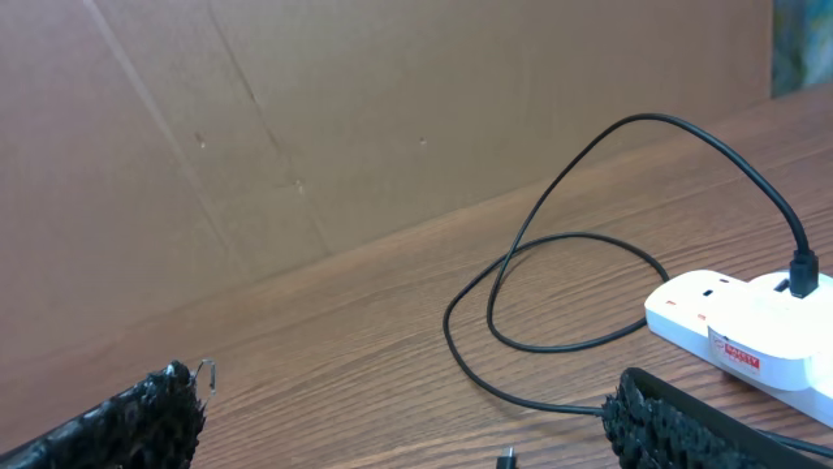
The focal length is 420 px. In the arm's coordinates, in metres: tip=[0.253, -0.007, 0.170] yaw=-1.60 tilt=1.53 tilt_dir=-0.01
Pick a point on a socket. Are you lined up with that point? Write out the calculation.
Socket: at (742, 325)
Where the gripper would land if it went straight down: below the image
Offset right in the image ~ 0.144 m
Offset up in the image ~ 0.117 m
Image right, in the arm's axes = (cos(yaw), sin(yaw)) = (cos(-1.60), sin(-1.60)) = (-0.029, -1.000)
Image up, in the arm's axes = (-sin(yaw), cos(yaw)) = (1.000, -0.029)
Move = offset right * image right + offset up * image up = 0.144 * (-0.029, -1.000) + 0.117 * (1.000, -0.029) = (0.113, -0.147) m
Target = tip + move = (0.253, -0.007) + (0.113, -0.147) = (0.366, -0.154) m
Distance to move = sqrt(0.113**2 + (-0.147)**2) = 0.185 m
Lined up (within 0.02 m)? 0.185 >= 0.02, so no
